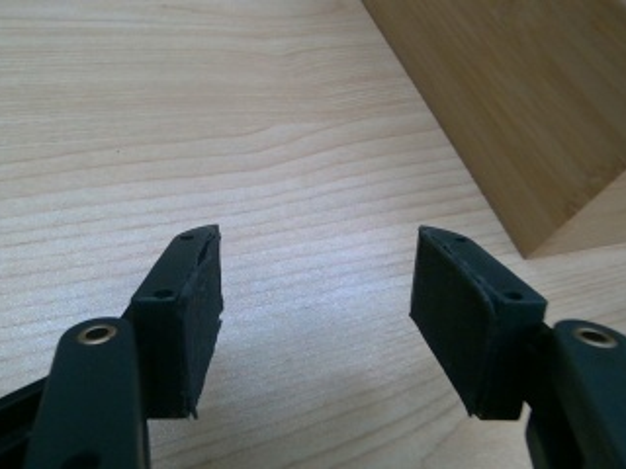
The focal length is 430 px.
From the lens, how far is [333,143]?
0.17 metres

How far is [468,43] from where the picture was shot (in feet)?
0.55

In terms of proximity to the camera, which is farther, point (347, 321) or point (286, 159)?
point (286, 159)

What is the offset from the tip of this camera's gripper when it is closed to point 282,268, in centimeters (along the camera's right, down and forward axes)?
(-1.0, 0.4, 2.4)

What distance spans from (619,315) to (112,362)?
0.531 ft

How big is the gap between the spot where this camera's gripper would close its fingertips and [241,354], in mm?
34

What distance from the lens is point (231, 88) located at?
18.2 cm

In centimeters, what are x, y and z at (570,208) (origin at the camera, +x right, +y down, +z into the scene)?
(7.9, -0.8, 13.7)

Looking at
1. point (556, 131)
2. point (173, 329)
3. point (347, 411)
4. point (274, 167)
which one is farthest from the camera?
point (274, 167)

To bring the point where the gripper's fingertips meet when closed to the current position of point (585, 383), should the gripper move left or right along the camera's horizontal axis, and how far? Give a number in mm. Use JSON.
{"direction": "right", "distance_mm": 36}

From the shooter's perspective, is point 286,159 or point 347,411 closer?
point 347,411

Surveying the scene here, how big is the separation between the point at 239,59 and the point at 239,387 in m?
0.15

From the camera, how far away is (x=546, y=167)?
143mm

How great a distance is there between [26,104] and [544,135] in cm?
18.9

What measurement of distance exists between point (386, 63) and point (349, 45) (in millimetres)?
21

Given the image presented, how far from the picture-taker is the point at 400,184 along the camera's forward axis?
167 millimetres

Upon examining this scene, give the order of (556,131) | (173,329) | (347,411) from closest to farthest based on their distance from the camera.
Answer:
(173,329)
(347,411)
(556,131)

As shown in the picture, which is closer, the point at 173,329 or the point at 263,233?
the point at 173,329

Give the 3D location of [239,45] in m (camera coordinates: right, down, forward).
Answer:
(-0.035, -0.090, 0.200)

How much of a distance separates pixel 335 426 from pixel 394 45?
0.18m

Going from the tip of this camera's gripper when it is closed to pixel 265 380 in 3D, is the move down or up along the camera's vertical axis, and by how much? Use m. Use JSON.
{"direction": "down", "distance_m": 0.033}

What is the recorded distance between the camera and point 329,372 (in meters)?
0.12

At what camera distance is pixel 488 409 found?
0.08 metres

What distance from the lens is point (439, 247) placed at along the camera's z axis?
89mm

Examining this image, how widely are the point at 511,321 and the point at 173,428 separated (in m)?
0.08

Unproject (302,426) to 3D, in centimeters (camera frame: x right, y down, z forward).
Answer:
(-0.3, 5.1, 11.2)

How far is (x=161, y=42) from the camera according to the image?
0.631 ft
